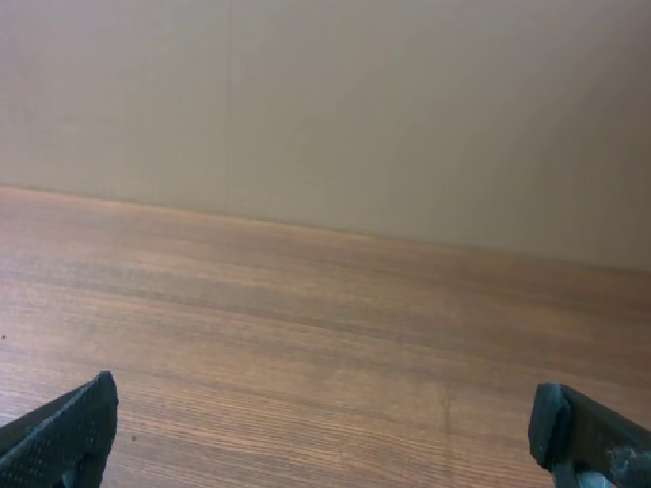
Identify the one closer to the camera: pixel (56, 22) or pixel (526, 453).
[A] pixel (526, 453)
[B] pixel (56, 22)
[A]
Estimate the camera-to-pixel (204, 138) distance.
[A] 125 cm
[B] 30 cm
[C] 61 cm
[C]
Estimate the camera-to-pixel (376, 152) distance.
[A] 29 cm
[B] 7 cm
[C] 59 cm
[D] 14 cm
[C]
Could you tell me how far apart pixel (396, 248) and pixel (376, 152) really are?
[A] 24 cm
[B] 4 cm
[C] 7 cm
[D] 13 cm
[D]
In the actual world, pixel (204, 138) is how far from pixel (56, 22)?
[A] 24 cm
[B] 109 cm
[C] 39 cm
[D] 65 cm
[A]
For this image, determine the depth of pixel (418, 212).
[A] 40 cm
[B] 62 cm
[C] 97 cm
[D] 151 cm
[B]
